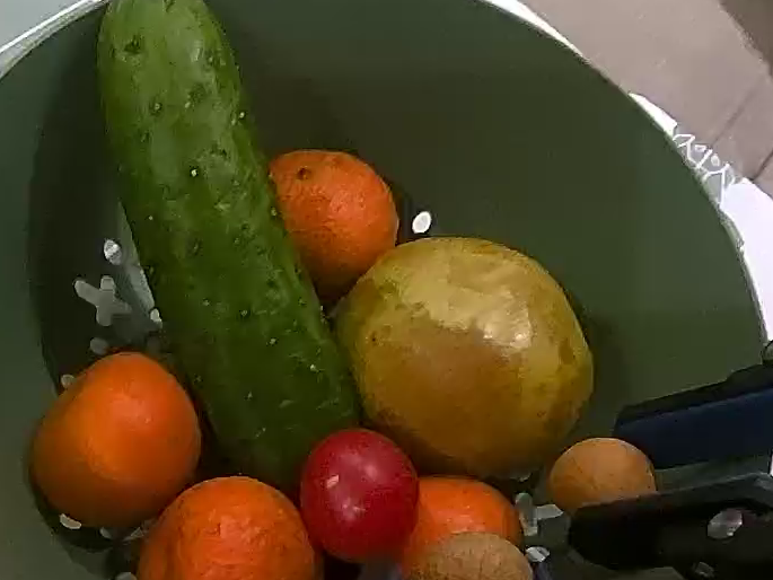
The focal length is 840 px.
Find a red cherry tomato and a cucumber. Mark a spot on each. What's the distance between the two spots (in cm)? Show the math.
Red cherry tomato: at (359, 494), depth ≈ 17.7 cm
Cucumber: at (210, 235), depth ≈ 17.6 cm
Offset across the image ≈ 6.5 cm
Depth offset = 17.7 − 17.6 = 0.1 cm
Distance = √(offset across the image² + depth offset²) = √(6.5² + 0.1²) = 6.5 cm
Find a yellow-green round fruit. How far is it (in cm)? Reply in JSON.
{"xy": [470, 353], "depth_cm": 19.6}
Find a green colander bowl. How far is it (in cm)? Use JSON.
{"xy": [475, 111], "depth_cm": 23.8}
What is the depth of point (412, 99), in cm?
24.0
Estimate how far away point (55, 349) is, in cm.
20.5
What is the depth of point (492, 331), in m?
0.197
